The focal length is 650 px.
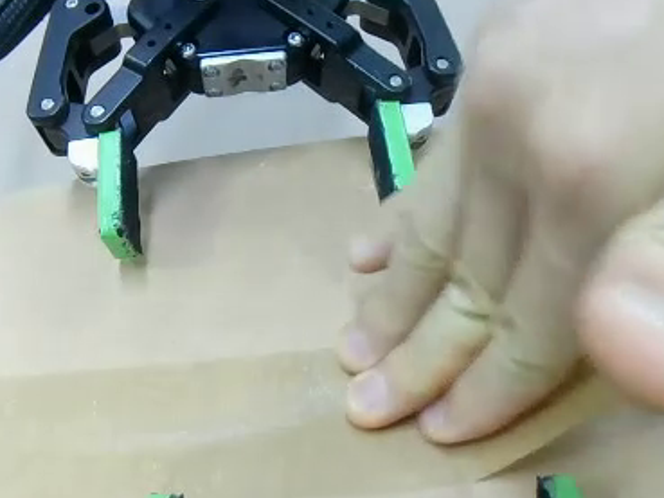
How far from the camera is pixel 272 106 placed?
1.505 feet

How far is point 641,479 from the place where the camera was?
0.153m

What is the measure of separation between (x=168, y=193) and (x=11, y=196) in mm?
71

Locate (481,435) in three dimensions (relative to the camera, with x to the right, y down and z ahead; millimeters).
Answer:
(38, 48, 160)

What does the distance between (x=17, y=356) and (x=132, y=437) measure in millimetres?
54

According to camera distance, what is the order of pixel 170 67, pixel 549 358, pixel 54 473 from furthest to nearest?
pixel 170 67, pixel 54 473, pixel 549 358

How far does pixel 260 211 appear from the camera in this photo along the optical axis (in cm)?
22.9

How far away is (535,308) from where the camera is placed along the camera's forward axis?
13.0 centimetres

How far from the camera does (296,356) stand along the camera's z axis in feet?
0.614

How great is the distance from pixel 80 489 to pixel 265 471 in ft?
0.171

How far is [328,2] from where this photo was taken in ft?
0.745

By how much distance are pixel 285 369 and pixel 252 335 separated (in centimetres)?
1.6

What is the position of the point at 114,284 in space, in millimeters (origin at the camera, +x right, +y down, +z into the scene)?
(-73, 11, 211)

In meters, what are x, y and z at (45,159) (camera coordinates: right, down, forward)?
(-0.207, -0.068, 0.442)

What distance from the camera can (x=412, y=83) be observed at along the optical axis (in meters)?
0.218

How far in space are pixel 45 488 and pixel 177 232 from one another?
99 millimetres

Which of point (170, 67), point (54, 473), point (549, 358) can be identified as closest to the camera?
point (549, 358)

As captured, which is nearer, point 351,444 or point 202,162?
point 351,444

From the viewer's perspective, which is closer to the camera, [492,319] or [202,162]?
[492,319]

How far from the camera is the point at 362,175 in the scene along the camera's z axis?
239 millimetres

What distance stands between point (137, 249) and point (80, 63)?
0.253ft

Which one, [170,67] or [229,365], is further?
[170,67]

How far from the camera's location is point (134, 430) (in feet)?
0.569
